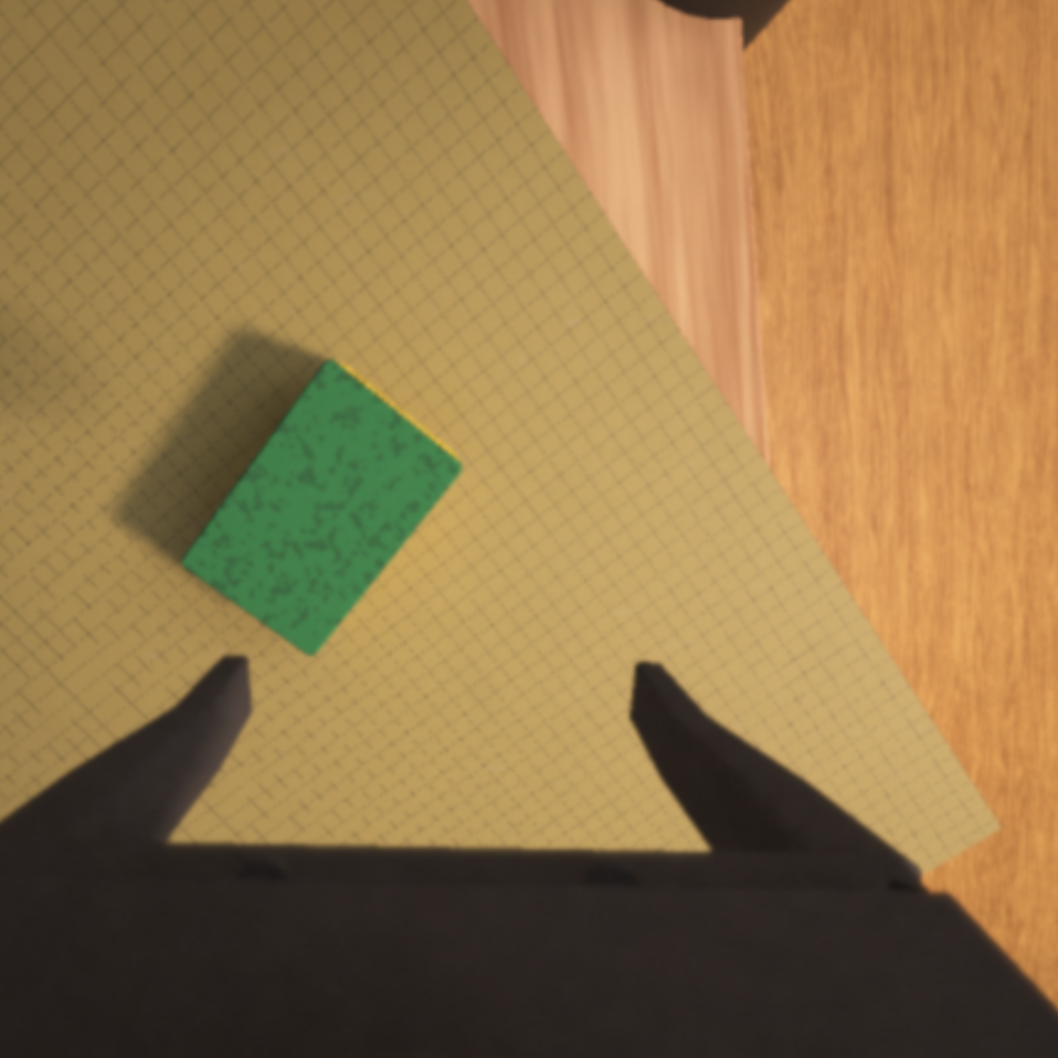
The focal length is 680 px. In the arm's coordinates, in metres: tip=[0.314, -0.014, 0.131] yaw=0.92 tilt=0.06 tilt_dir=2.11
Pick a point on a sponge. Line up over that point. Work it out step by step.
Sponge: at (321, 509)
Where the gripper would land: (435, 527)
Gap right in the image ≈ -0.041 m
Gap up in the image ≈ 0.013 m
Image right, in the arm's axes = (cos(yaw), sin(yaw)) = (cos(0.92), sin(0.92)) = (0.606, 0.796)
Image up, in the arm's axes = (-sin(yaw), cos(yaw)) = (-0.796, 0.606)
Move = gap right · image right + gap up · image up = -0.041 · (0.606, 0.796) + 0.013 · (-0.796, 0.606) = (-0.035, -0.025) m
Goal = tip + move = (0.314, -0.014) + (-0.035, -0.025) = (0.279, -0.039) m
Length of the move = √((-0.035)² + (-0.025)²) = 0.043 m
Lined up before the move (within 0.02 m)? 0.043 ≥ 0.02, so no
